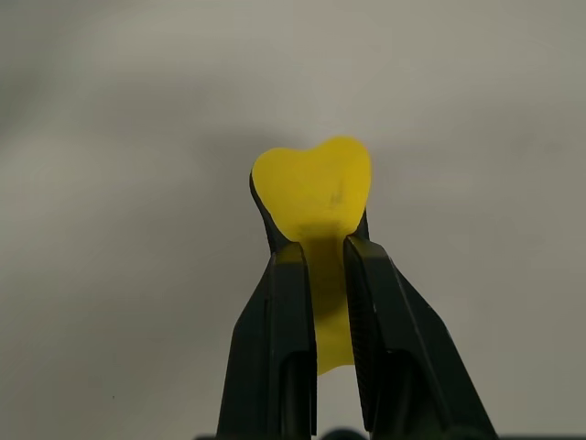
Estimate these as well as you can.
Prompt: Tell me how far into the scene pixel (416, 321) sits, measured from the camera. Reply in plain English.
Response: Approximately 67 millimeters.

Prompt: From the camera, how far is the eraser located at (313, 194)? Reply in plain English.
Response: 105 millimeters.

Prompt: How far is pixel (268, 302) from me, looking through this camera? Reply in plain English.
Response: Maybe 70 millimeters.

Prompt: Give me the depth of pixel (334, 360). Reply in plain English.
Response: Approximately 104 millimeters.

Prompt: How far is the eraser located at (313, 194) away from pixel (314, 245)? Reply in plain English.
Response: About 15 millimeters.

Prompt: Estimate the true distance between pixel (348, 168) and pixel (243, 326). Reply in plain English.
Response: approx 62 millimeters

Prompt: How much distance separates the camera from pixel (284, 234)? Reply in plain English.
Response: Looks like 103 millimeters.

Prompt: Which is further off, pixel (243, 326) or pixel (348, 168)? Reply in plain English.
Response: Pixel (348, 168) is the more distant one.

